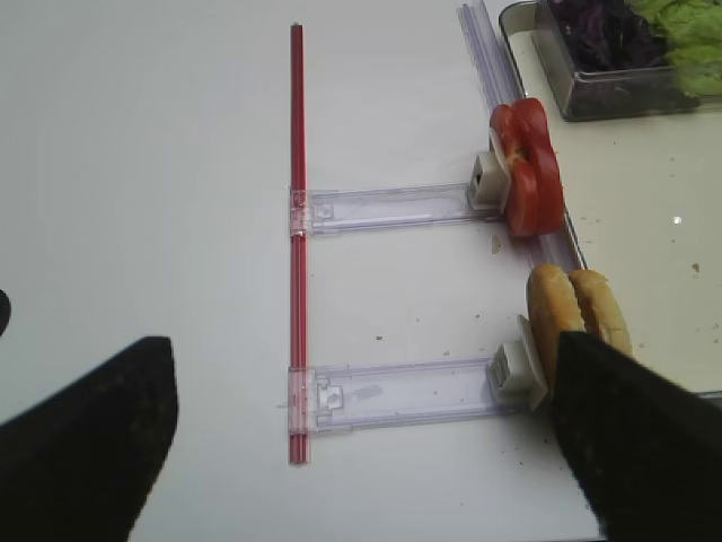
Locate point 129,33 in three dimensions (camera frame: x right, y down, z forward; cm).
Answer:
(-22.3, -20.2, 53.2)

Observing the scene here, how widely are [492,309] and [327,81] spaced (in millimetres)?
252

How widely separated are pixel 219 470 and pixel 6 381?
0.15m

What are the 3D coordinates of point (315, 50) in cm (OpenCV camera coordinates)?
(-4.3, -17.9, 51.1)

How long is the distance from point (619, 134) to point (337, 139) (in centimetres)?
22.2

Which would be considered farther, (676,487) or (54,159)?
(54,159)

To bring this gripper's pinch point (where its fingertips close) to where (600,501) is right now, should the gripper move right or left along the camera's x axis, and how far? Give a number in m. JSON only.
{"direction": "right", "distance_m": 0.037}

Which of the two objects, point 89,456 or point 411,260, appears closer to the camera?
point 89,456

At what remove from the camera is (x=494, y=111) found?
1.255 ft

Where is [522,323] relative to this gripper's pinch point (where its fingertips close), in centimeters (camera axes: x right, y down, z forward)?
(8.5, 1.4, 17.5)

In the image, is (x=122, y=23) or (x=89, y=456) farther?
(x=122, y=23)

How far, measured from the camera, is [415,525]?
0.29 metres

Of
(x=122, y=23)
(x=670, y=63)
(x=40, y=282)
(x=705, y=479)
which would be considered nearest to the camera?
(x=705, y=479)

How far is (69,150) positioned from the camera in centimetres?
45.0

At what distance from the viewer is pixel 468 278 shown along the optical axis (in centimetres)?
37.4

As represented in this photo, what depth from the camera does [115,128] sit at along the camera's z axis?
0.46 metres

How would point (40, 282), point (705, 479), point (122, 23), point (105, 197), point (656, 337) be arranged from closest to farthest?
point (705, 479) < point (656, 337) < point (40, 282) < point (105, 197) < point (122, 23)

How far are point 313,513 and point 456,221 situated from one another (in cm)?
21.2

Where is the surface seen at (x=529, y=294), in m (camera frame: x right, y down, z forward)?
(0.090, 0.027, 0.299)

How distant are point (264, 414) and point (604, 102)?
13.38 inches

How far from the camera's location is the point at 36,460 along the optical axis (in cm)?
7.1

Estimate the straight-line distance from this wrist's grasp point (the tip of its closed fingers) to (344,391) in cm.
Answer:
22.2

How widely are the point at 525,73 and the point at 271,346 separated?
0.32m

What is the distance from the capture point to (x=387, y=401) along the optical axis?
0.33 metres

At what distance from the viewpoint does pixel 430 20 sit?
528 millimetres

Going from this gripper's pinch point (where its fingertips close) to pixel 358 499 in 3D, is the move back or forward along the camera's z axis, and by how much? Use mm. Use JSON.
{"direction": "forward", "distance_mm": 181}

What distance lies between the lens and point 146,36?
0.53m
